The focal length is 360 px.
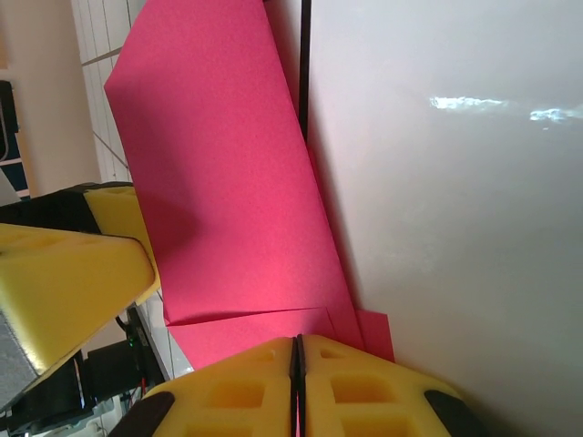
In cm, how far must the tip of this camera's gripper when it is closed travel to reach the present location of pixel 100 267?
6.1

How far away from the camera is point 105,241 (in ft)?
0.34

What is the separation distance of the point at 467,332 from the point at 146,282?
0.290 feet

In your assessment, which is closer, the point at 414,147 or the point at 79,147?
the point at 414,147

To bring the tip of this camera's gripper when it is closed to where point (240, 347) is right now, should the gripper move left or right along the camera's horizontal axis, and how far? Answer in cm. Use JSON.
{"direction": "left", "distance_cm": 1.9}

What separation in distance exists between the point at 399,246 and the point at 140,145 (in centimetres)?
10.4

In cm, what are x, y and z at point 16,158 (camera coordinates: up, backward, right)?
(10.3, -57.6, -44.3)

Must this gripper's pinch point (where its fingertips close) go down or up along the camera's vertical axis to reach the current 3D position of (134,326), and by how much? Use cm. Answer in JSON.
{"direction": "down", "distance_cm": 11.0}

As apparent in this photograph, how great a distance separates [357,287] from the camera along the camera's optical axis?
84 mm

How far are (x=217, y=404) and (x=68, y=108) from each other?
2.165ft

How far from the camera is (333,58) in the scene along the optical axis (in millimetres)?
77

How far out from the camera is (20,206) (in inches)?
6.06

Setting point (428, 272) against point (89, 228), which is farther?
point (89, 228)

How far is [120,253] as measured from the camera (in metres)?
0.10

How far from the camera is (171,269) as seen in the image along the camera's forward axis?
135 millimetres

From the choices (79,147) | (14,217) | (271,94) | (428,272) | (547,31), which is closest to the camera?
(547,31)

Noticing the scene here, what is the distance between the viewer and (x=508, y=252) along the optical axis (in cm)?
5.3

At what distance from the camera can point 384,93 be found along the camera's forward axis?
67 mm

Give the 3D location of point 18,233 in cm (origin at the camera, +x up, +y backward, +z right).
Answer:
(-0.3, -10.9, -8.4)

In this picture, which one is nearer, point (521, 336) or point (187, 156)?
point (521, 336)

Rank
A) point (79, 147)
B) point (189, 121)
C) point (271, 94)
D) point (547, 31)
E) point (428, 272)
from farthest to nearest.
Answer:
point (79, 147)
point (189, 121)
point (271, 94)
point (428, 272)
point (547, 31)

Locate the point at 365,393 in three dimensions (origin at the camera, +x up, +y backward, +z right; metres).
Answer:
(-0.034, -0.071, 0.015)

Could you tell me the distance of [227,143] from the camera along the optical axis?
0.10 meters

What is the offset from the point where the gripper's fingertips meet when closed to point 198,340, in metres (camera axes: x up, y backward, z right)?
(-0.010, -0.040, -0.037)

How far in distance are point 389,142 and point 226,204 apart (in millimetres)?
56

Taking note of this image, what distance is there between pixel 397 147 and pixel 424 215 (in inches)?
0.53

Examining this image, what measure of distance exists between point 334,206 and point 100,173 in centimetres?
64.0
